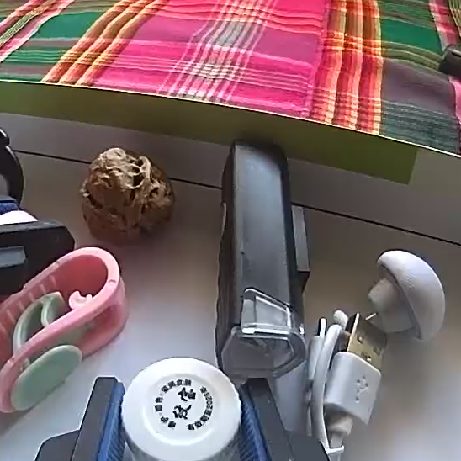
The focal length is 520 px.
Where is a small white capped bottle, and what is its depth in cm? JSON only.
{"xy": [180, 424], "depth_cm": 11.0}
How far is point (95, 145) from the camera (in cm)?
18.5
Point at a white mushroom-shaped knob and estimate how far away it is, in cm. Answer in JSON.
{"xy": [411, 289], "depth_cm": 12.2}
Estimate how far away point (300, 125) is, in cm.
14.8
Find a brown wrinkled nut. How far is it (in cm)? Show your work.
Position in the image: (129, 201)
Edges: (102, 152), (144, 236)
Apparent size = sqrt((144 - 102)^2 + (236 - 152)^2) = 94 px
True size: about 2.8 cm
Distance = focal length * true size / apparent size = 520 * 2.8 / 94 = 15.5 cm
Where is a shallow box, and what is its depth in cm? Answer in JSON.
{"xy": [146, 104], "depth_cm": 16.4}
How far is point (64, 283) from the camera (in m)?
0.142
